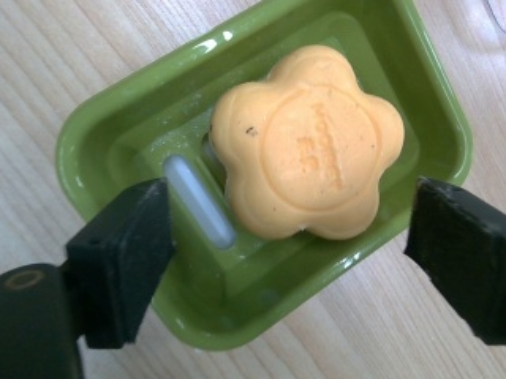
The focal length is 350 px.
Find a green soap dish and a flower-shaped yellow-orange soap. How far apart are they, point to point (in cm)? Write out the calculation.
Green soap dish: pixel (231, 288), depth ≈ 13.6 cm
Flower-shaped yellow-orange soap: pixel (307, 135), depth ≈ 10.5 cm
Offset in the image plane ≈ 6.2 cm
Depth offset = 13.6 - 10.5 = 3.1 cm
Distance = √(offset in the image plane² + depth offset²) = √(6.2² + 3.1²) = 6.9 cm
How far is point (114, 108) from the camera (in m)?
0.099
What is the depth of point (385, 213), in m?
0.123
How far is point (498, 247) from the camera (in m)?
0.066
